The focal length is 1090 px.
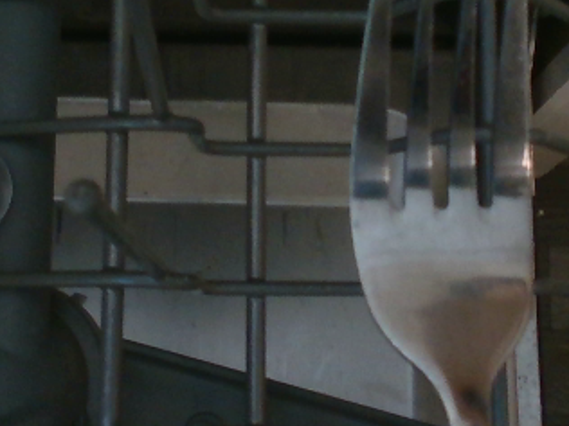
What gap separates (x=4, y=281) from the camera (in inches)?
8.85

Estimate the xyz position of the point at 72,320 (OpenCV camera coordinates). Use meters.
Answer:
(-0.049, 0.025, 0.250)

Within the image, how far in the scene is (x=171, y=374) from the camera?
0.869ft

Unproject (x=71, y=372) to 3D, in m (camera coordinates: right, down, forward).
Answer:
(-0.048, 0.036, 0.243)

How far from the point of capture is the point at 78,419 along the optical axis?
0.244m

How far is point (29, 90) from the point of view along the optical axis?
0.236m

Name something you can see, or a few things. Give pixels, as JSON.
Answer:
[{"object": "fork", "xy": [449, 274]}]

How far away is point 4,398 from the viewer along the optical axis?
0.228 metres

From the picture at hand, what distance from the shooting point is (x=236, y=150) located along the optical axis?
9.79 inches

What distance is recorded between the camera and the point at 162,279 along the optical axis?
0.715 feet

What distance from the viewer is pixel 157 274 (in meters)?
0.214
